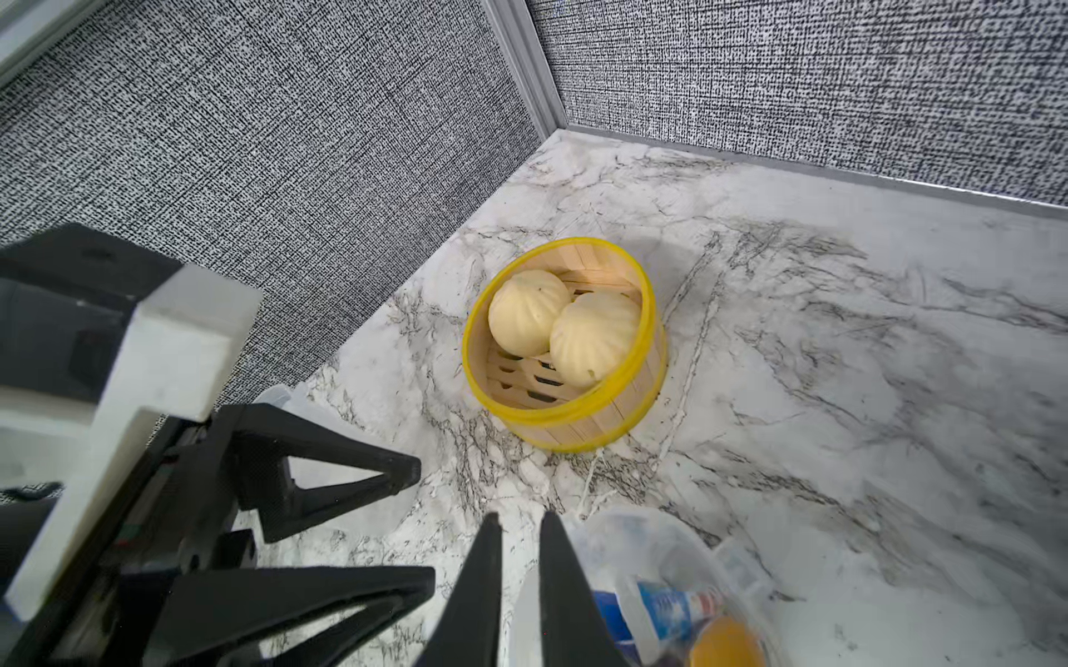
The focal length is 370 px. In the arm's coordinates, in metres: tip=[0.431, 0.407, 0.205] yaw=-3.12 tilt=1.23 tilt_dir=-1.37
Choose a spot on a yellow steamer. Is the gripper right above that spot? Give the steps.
Yellow steamer: at (577, 415)
Spot straight below the gripper: (659, 618)
Error right in the image ≈ -0.021 m
Error up in the image ≈ 0.099 m
Image right, in the arm's axes = (cos(yaw), sin(yaw)) = (cos(-3.12), sin(-3.12)) = (-1.000, -0.022)
Image up, in the arm's axes = (-sin(yaw), cos(yaw)) = (0.022, -1.000)
Move = error right × image right + error up × image up = -0.021 × (-1.000, -0.022) + 0.099 × (0.022, -1.000) = (0.023, -0.099) m
Goal = tip + move = (0.431, 0.407) + (0.023, -0.099) = (0.454, 0.308) m
Distance to move = √(0.023² + (-0.099)²) = 0.102 m
Lined up (within 0.02 m)? 0.102 ≥ 0.02, so no
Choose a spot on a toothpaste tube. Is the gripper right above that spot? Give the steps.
Toothpaste tube: at (671, 607)
Spot straight below the gripper: (659, 618)
Error right in the image ≈ 0.025 m
Error up in the image ≈ -0.009 m (measured in the arm's xy plane; from this camera angle, the point appears above the landing spot)
Image right, in the arm's axes = (cos(yaw), sin(yaw)) = (cos(-3.12), sin(-3.12)) = (-1.000, -0.022)
Image up, in the arm's axes = (-sin(yaw), cos(yaw)) = (0.022, -1.000)
Move = error right × image right + error up × image up = 0.025 × (-1.000, -0.022) + (-0.009) × (0.022, -1.000) = (-0.025, 0.008) m
Goal = tip + move = (0.431, 0.407) + (-0.025, 0.008) = (0.406, 0.415) m
Distance to move = √((-0.025)² + 0.008²) = 0.026 m
Lined up (within 0.02 m)? 0.026 ≥ 0.02, so no
